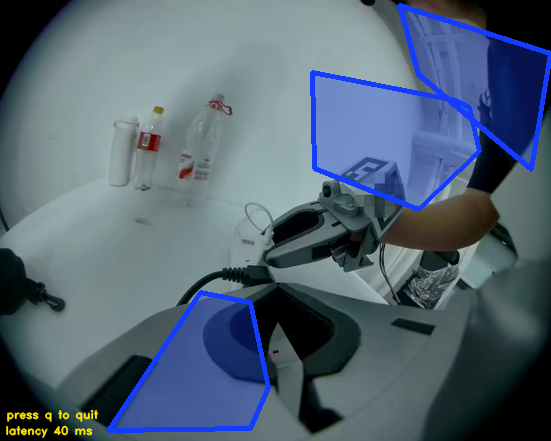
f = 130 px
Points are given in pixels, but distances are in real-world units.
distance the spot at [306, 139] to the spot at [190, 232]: 50.7 cm
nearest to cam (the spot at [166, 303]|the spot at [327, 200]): the spot at [166, 303]
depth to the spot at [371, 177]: 13.3 cm
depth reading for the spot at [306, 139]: 46.3 cm
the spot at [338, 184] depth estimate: 16.8 cm
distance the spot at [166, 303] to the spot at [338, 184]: 26.9 cm
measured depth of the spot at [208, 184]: 41.3 cm
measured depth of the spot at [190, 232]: 24.7 cm
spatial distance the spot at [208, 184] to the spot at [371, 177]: 45.2 cm
